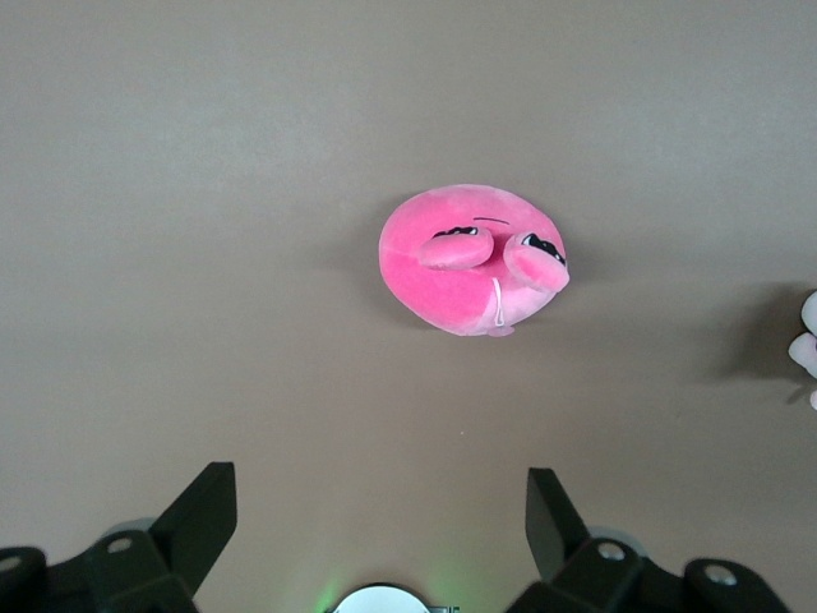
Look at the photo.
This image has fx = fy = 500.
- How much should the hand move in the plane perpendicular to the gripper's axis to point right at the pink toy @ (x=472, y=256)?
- 5.7 centimeters right / 8.6 centimeters up
